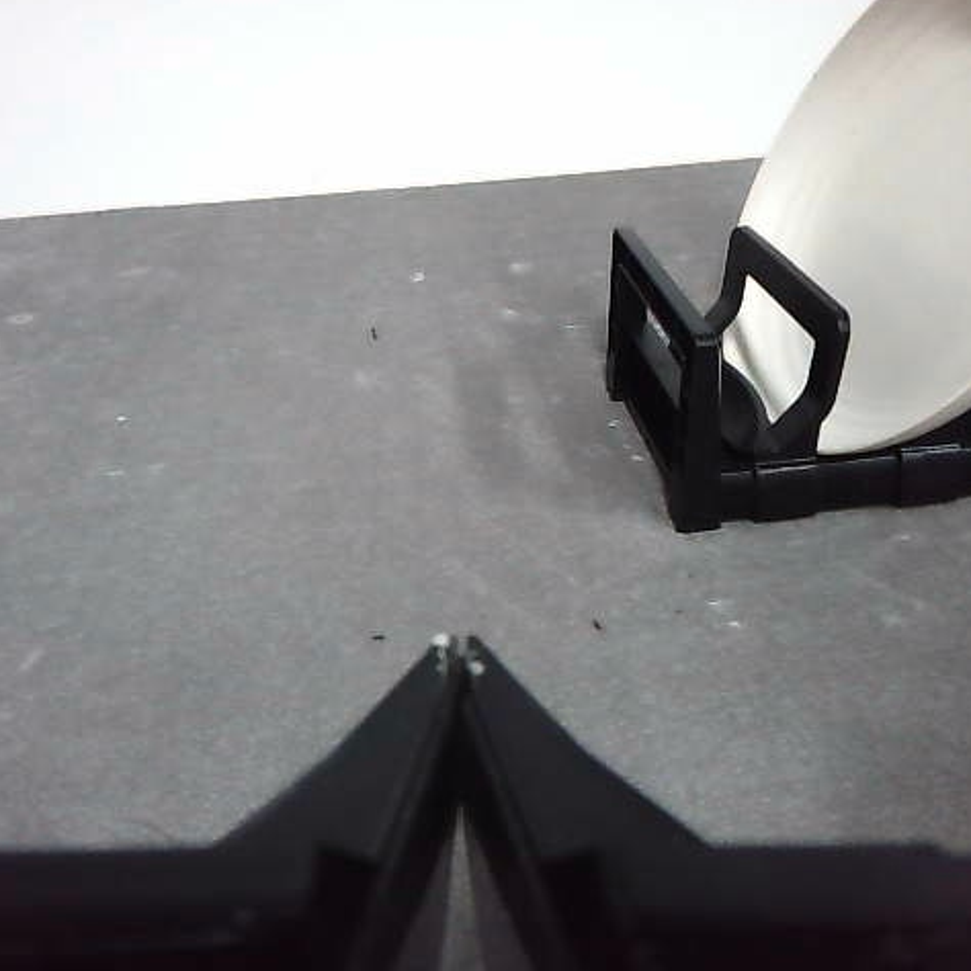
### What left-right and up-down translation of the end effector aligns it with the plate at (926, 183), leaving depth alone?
0.185 metres to the right, then 0.053 metres up.

